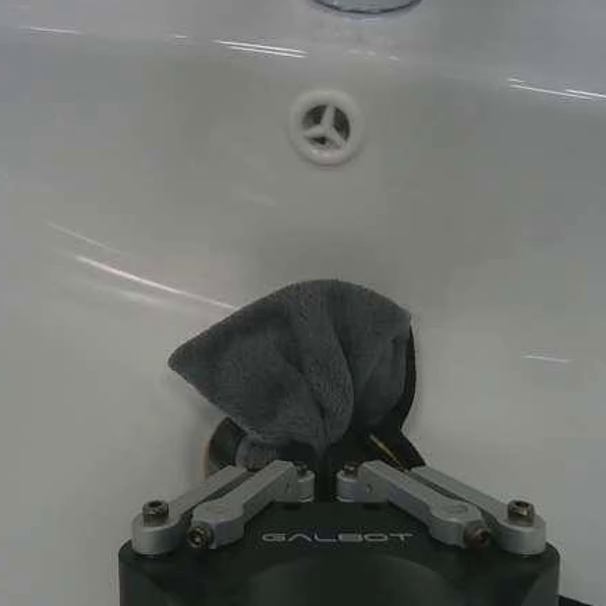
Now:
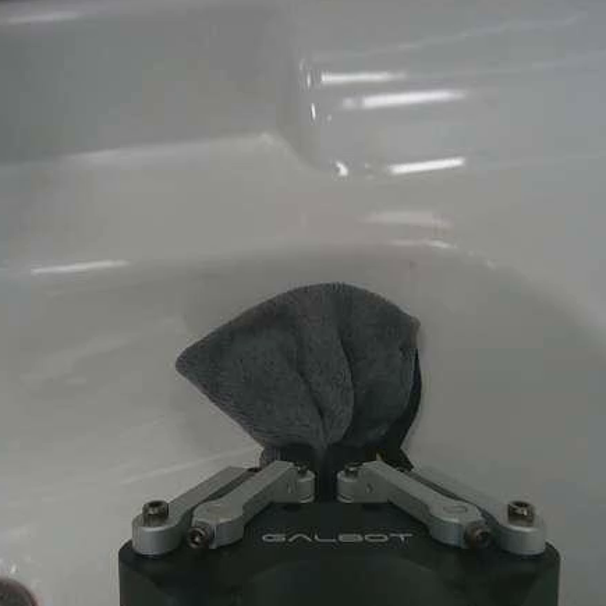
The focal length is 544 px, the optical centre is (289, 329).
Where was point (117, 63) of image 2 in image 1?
out of view
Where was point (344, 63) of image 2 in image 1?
out of view
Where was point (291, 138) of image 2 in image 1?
out of view
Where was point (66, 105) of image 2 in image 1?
out of view
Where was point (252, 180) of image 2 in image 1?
out of view
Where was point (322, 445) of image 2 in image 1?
moved
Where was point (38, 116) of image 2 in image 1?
out of view
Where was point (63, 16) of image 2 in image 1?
out of view
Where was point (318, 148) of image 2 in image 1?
out of view
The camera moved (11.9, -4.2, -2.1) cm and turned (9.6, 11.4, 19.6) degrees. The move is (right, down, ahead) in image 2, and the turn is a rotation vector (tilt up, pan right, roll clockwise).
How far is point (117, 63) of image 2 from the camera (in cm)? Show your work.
Match in image 1: out of view, so can't triangulate
Depth ≈ 24.6 cm
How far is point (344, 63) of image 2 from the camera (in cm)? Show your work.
Match in image 1: out of view, so can't triangulate
Depth ≈ 25.1 cm
